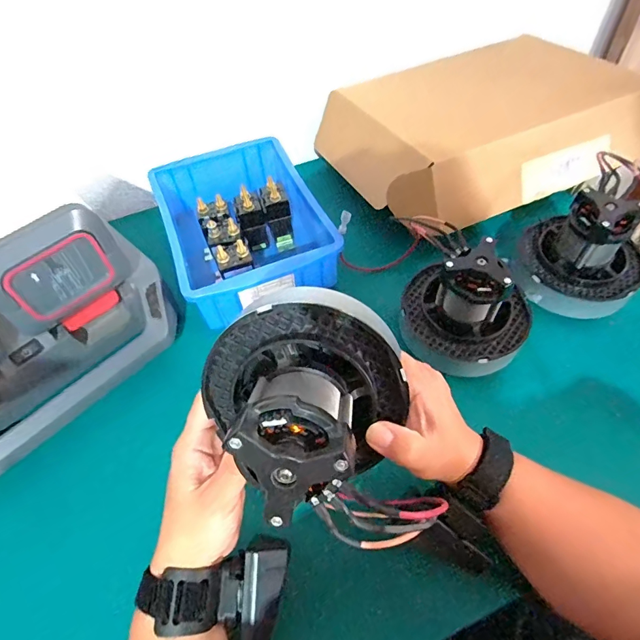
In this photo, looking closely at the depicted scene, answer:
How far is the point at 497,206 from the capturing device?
495 millimetres

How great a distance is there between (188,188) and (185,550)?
45.2 centimetres

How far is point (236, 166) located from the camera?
1.878ft

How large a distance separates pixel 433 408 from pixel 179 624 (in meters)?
0.206

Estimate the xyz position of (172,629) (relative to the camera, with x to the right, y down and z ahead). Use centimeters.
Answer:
(-8.9, 18.7, 24.6)

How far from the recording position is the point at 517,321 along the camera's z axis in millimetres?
404

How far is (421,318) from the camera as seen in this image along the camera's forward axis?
0.409 meters

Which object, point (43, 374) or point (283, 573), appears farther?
point (43, 374)

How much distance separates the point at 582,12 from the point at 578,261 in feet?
1.779

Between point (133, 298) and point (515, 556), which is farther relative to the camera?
point (133, 298)

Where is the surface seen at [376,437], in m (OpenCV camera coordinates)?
(0.035, 0.071, 0.247)

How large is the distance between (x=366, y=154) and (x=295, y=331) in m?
0.368

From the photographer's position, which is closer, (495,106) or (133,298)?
(133,298)

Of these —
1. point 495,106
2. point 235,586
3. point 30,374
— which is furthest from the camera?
point 495,106

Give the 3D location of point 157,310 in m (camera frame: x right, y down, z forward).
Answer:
(-0.169, -0.010, 0.430)

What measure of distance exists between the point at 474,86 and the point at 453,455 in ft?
1.954

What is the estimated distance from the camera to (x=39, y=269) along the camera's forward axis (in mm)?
349

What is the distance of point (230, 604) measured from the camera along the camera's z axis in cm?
26.9

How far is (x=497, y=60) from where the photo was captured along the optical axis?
613 millimetres

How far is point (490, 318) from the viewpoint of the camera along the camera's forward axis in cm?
39.0

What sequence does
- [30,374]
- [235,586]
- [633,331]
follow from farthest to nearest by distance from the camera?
[633,331], [30,374], [235,586]

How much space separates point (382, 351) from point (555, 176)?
413 millimetres

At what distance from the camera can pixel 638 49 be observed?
0.754 meters
